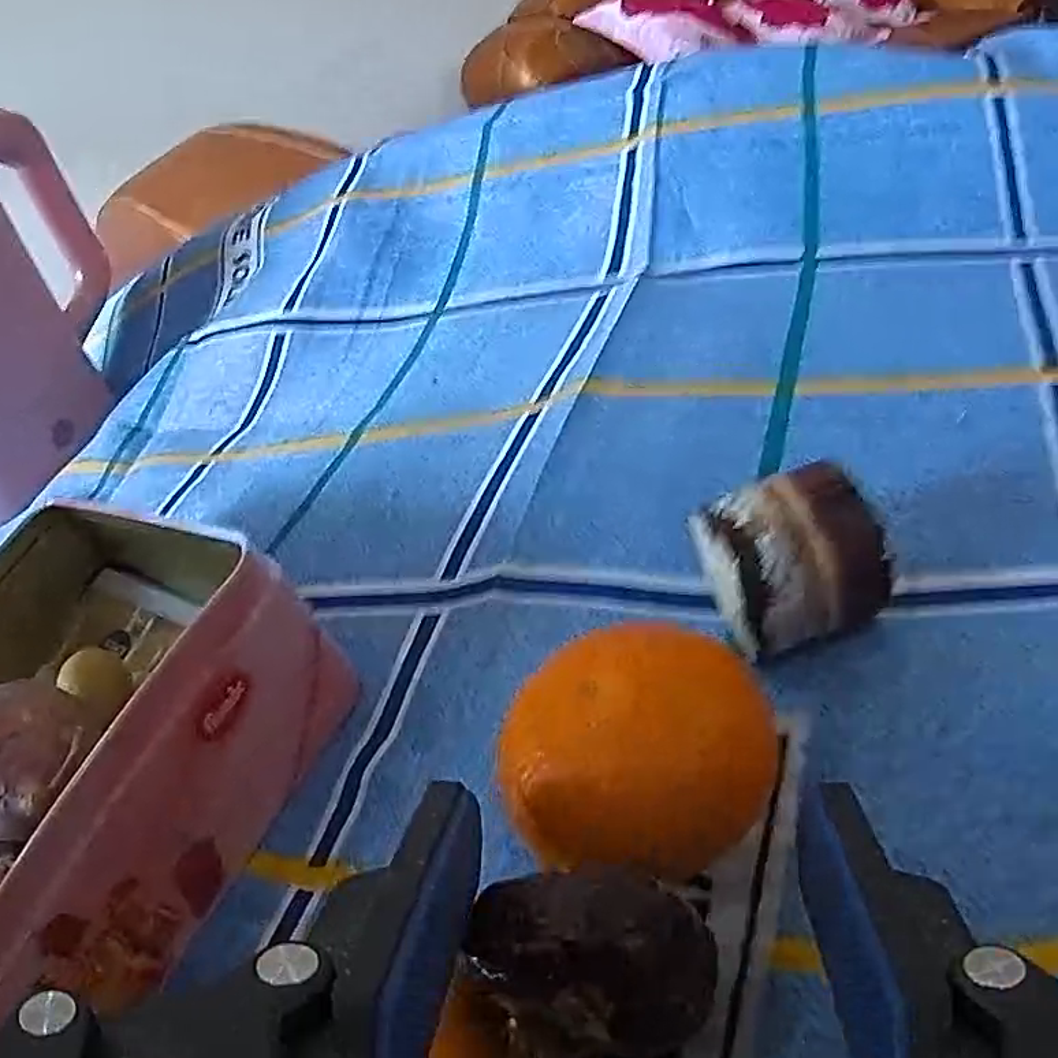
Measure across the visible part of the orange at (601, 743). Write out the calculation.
Actual size: about 4.6 cm
Opposite edges: (501, 731), (778, 765)
Size in pixels = sqrt((778 - 501)^2 + (765 - 731)^2) = 279 px
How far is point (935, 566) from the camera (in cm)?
17.4
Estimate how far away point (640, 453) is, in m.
0.225
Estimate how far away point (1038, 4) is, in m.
2.318
